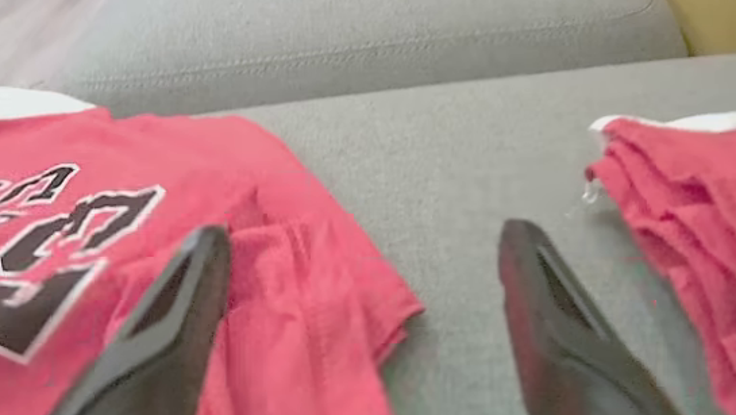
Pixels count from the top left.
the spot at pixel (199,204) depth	0.243 meters
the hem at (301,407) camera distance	0.163 meters
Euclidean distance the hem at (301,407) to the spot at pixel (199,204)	0.104 meters
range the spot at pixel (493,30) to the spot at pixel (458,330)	0.379 meters
